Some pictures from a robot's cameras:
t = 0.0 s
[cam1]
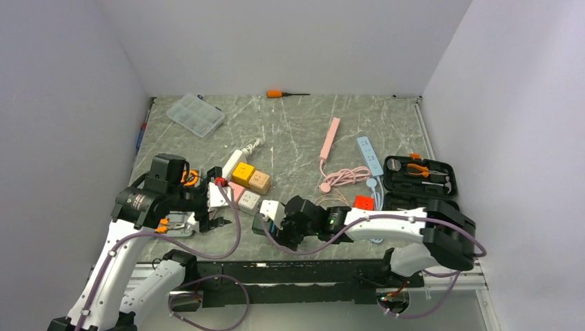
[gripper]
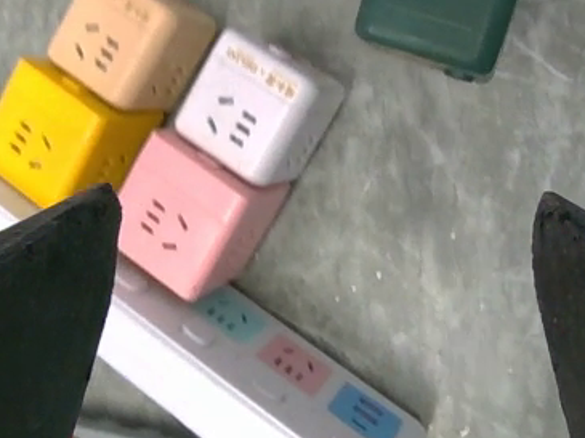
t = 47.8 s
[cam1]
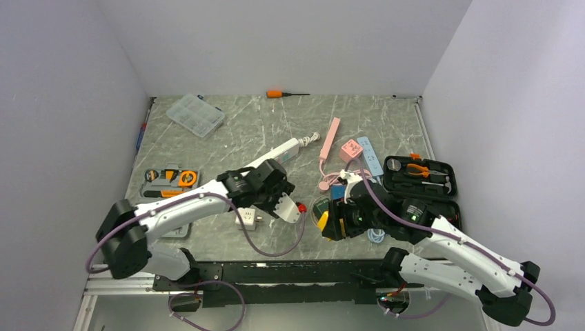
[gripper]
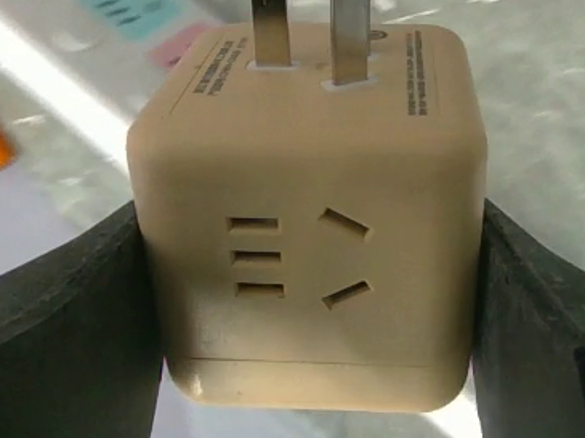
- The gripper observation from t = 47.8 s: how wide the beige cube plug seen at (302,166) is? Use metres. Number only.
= 0.055
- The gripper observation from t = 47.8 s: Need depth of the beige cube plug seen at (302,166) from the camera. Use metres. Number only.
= 0.104
